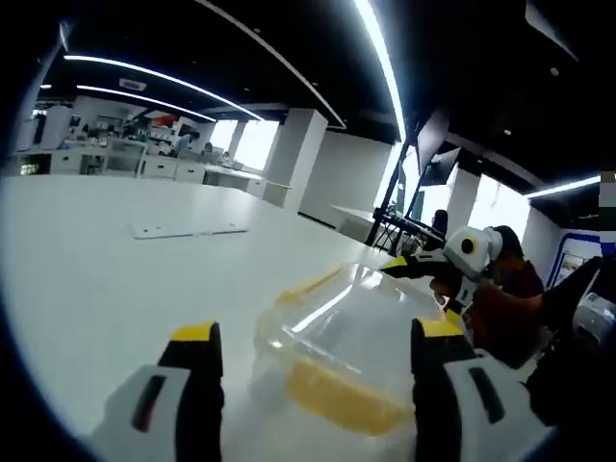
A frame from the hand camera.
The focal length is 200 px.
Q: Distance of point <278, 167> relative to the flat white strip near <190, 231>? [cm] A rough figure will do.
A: Around 457 centimeters.
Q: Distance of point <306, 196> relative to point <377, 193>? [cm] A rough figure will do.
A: Around 198 centimeters.
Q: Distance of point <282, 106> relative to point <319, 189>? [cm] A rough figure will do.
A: Around 251 centimeters.
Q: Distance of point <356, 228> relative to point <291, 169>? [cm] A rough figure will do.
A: Around 238 centimeters.
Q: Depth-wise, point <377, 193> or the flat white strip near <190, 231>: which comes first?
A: The flat white strip near <190, 231>.
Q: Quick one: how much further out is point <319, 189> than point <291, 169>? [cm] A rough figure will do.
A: Around 106 centimeters.
